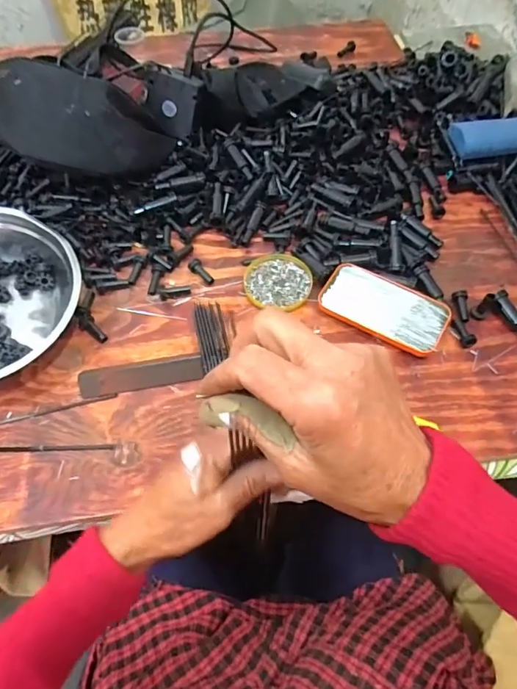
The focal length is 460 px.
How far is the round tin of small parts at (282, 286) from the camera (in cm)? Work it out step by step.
Edges: (243, 282), (313, 282)
Physical size: about 8.9 cm
Size in the image = 313 - 243 = 70 px
Depth = focal length * physical size / size in the image = 460 * 8.9 / 70 = 58.5 cm
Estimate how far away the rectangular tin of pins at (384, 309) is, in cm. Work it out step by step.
Edges: (325, 284), (442, 335)
Physical size: about 15.2 cm
Size in the image = sqrt((442 - 325)^2 + (335 - 284)^2) = 128 px
Depth = focal length * physical size / size in the image = 460 * 15.2 / 128 = 54.6 cm
